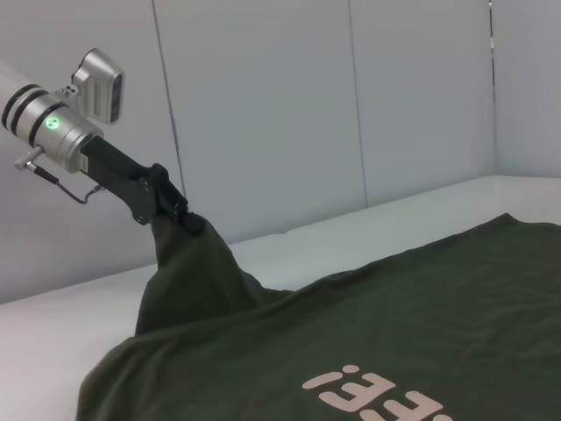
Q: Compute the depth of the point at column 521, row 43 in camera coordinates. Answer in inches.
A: 45.6 in.
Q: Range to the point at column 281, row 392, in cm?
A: 40.7 cm.
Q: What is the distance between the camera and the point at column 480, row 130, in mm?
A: 1246 mm.
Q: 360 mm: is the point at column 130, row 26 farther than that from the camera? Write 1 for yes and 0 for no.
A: 1
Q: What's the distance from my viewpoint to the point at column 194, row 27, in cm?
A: 86.9 cm.
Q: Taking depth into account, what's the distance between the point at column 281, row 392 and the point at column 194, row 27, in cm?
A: 65.2 cm.
